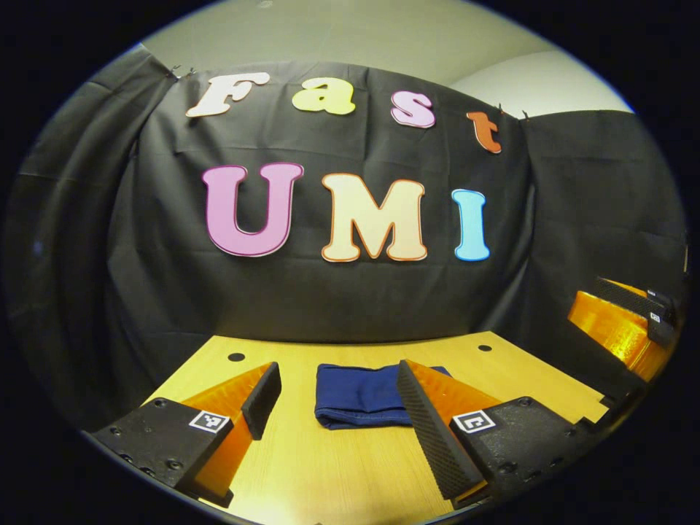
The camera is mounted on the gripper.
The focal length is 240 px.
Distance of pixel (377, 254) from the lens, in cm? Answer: Roughly 70.0 cm.
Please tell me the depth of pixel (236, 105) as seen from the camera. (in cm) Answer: Approximately 52.9 cm.
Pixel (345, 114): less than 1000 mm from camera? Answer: yes
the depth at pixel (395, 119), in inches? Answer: It's 26.6 in away.
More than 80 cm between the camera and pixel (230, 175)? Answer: no
